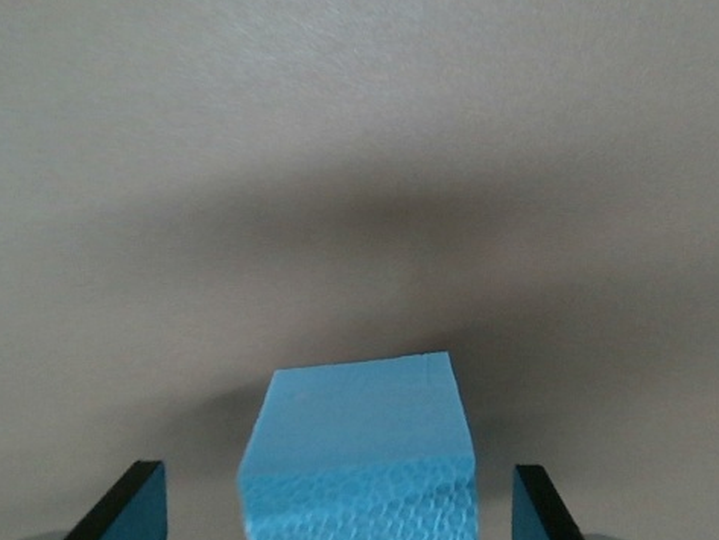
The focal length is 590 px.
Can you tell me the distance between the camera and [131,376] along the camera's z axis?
18.2 cm

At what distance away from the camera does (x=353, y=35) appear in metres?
0.154

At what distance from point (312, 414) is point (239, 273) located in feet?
0.155

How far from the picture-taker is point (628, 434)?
185 millimetres

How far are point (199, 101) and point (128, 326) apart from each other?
0.229 ft

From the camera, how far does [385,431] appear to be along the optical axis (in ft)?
0.461

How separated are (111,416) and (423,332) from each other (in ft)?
0.329

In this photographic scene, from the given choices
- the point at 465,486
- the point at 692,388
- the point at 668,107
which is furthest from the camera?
the point at 692,388

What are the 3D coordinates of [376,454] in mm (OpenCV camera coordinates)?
(4, 41, 131)

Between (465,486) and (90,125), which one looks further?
(90,125)

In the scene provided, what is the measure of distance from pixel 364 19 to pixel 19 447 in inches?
6.60

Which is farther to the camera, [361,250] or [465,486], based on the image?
[361,250]

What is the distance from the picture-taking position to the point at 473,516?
130mm

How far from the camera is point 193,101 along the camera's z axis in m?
0.160

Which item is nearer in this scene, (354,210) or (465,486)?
(465,486)

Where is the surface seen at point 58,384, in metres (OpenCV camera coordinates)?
(-0.092, 0.035, 0.183)

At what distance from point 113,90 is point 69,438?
0.356 ft

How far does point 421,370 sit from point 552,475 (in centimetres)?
6.1

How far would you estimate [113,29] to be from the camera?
0.155 m

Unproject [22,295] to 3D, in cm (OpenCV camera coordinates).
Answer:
(-9.9, 0.8, 17.6)

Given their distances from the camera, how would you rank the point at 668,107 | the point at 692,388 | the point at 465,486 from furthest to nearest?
the point at 692,388
the point at 668,107
the point at 465,486

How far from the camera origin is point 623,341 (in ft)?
0.579

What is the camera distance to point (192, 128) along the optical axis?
16.2 centimetres
